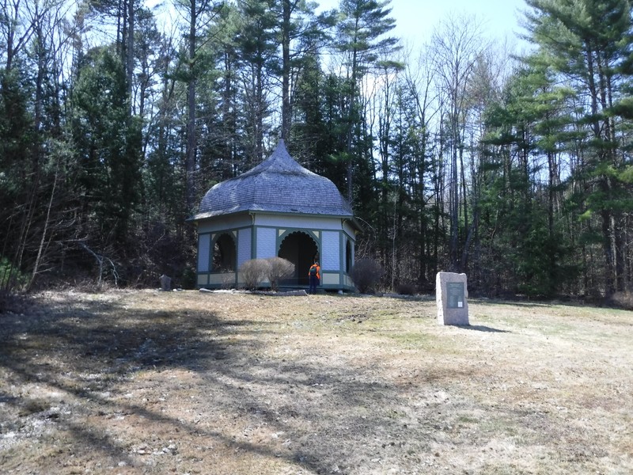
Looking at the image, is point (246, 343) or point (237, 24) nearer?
point (246, 343)

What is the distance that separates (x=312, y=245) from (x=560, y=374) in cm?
2073

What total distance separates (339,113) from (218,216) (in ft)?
57.7

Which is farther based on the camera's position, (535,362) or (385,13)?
(385,13)

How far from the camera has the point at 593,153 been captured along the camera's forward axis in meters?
30.0

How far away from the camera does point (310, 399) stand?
18.5ft

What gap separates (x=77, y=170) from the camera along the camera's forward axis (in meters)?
20.3

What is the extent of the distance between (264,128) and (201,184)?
5.88 metres

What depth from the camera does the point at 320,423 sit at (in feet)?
16.4

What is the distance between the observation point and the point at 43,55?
24.5 m

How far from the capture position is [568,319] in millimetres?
13969

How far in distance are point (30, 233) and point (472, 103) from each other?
30335mm

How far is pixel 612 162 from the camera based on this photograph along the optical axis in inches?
940

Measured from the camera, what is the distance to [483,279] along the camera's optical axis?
32.6 meters

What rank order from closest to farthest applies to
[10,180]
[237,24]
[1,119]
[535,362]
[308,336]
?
[535,362] < [308,336] < [10,180] < [1,119] < [237,24]

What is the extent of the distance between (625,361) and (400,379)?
3754 millimetres

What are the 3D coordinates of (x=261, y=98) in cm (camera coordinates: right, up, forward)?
(-346, 874, 3538)

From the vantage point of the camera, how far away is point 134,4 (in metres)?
31.0

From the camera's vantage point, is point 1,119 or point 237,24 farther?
point 237,24

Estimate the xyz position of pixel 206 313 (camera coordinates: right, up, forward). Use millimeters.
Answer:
(-2384, -1661, 12227)

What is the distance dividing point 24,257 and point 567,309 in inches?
612

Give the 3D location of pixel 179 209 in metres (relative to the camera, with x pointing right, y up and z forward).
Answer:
(-7.31, 1.50, 29.92)

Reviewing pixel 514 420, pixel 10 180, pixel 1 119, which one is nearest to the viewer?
pixel 514 420
